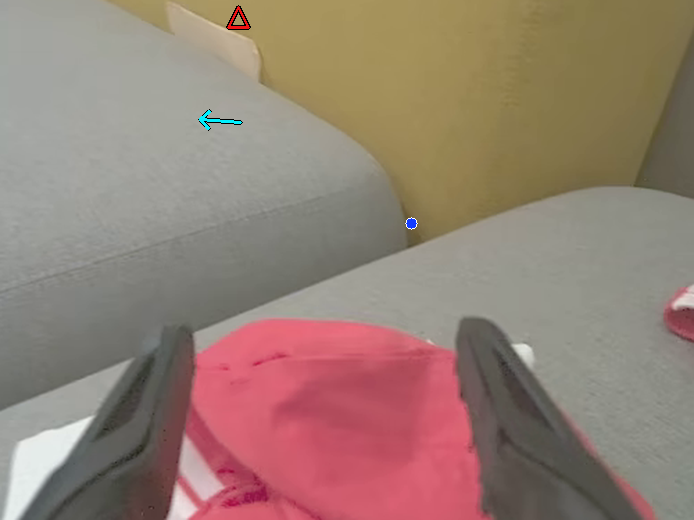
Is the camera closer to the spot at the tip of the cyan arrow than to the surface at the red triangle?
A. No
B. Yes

B

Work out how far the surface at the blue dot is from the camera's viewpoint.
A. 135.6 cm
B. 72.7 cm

B

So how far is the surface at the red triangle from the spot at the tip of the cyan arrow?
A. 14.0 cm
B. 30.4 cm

B

